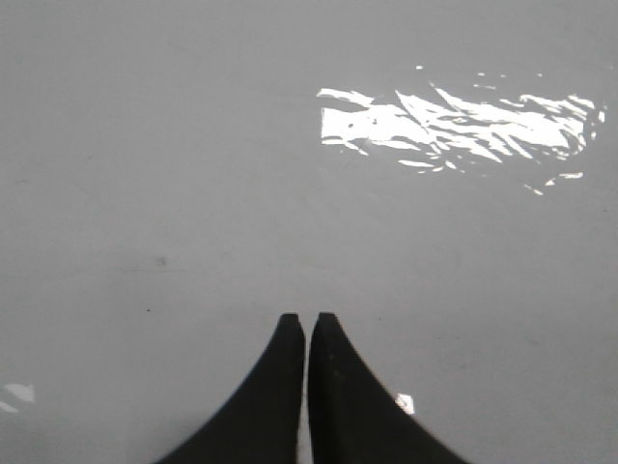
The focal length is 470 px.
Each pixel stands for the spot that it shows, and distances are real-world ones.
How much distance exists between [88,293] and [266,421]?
0.410 feet

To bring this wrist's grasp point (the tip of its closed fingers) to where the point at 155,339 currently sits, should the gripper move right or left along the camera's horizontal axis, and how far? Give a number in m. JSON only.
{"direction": "left", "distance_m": 0.054}

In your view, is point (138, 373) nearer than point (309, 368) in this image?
No

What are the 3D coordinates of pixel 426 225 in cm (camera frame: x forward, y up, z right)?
(18.1, -0.5, 4.4)

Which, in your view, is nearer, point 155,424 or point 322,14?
point 155,424

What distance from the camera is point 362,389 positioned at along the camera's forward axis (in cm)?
8.1

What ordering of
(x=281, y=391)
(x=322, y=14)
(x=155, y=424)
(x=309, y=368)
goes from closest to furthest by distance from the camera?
1. (x=281, y=391)
2. (x=309, y=368)
3. (x=155, y=424)
4. (x=322, y=14)

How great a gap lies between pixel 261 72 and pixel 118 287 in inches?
3.88

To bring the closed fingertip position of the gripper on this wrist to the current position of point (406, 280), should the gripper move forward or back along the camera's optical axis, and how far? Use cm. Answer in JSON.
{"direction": "forward", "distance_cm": 6.2}

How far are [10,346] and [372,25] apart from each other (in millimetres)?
182

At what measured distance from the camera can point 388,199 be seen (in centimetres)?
18.3

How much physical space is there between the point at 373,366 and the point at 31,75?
0.568 ft

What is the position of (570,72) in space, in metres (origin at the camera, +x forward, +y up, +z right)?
(0.195, 0.057, 0.106)

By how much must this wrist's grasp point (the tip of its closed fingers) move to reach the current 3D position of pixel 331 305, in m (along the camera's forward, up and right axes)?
(0.059, -0.001, 0.009)

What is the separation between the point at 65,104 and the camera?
0.612 feet

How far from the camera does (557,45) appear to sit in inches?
7.78

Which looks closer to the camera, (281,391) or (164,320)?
(281,391)

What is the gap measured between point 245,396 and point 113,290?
112 millimetres

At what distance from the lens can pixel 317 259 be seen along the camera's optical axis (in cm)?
17.8

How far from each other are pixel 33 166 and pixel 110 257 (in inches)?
1.84

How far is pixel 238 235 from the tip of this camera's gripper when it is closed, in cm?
7.0

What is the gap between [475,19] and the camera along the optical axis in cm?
19.9

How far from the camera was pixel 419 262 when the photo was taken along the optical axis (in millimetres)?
179

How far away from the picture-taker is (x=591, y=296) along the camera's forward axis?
17.8 cm

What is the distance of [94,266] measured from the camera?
17.3 cm

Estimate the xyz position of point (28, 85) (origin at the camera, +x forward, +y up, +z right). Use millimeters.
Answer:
(188, 50, -110)

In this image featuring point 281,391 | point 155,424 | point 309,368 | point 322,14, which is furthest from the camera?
point 322,14
